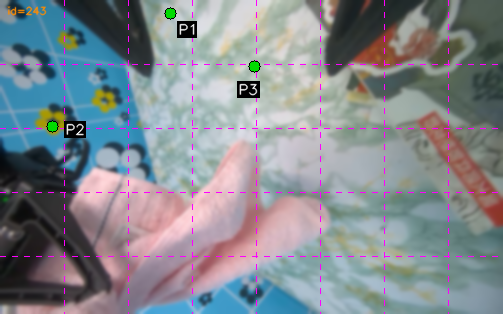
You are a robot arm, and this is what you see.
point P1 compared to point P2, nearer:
Point P1
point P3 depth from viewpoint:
30.5 centimeters
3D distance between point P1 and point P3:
27.0 centimeters
